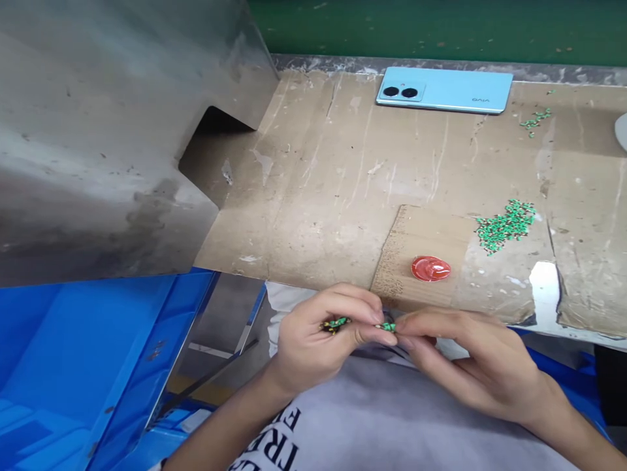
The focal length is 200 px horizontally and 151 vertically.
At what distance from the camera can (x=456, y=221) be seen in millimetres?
222

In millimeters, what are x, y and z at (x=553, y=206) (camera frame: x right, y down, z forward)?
(279, -45, 202)

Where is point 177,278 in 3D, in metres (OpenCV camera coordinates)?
(-0.264, 0.114, 0.443)

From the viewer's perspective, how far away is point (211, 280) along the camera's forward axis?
1.762 feet

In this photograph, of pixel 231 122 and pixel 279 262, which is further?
pixel 231 122

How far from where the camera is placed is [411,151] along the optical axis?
0.254 m

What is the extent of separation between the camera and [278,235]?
0.275m

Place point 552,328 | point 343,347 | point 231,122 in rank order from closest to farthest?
point 343,347
point 552,328
point 231,122

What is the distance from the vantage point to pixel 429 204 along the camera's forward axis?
23.4cm

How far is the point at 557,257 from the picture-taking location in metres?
0.192

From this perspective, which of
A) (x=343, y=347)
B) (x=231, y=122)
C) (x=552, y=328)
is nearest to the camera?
(x=343, y=347)

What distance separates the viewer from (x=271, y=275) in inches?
10.54

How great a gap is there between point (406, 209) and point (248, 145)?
0.834ft

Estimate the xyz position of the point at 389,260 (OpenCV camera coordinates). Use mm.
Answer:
(91, 40, 232)

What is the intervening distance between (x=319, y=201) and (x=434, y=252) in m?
0.165

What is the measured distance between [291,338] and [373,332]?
61 mm

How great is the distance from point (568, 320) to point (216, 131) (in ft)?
1.771

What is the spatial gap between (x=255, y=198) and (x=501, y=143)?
0.330 m

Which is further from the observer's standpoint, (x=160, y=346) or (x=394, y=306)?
(x=160, y=346)

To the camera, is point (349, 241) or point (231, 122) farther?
point (231, 122)

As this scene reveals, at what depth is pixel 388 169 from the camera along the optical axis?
0.256 m

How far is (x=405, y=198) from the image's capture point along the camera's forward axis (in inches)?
9.61

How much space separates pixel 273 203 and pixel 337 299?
7.69 inches
